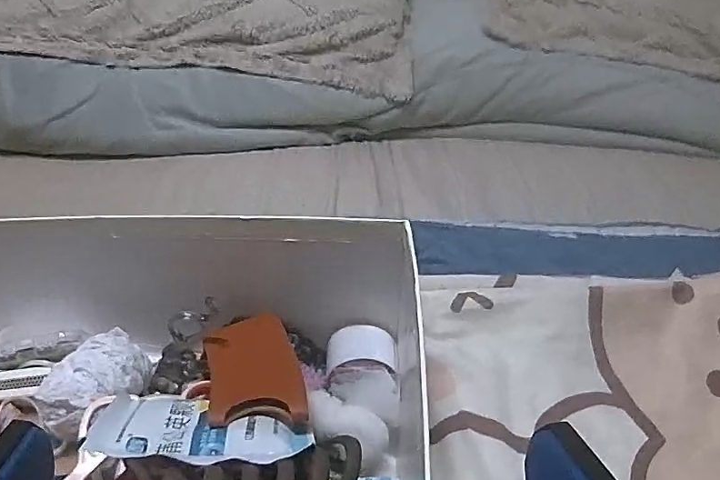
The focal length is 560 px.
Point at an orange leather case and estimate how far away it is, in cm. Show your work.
Location: (255, 367)
Opposite edges: (208, 374), (300, 366)
Span in pixels = sqrt((300 - 208)^2 + (374 - 366)^2) = 92 px
Actual span ≈ 4.6 cm
Depth = focal length * actual span / span in pixels = 560 * 4.6 / 92 = 28.0 cm
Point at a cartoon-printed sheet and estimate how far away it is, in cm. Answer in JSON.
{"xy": [651, 414], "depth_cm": 30.9}
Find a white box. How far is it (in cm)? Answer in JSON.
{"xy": [177, 268], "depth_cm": 33.5}
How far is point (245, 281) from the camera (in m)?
0.33
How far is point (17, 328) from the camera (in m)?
0.39
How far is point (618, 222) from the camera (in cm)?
48.4
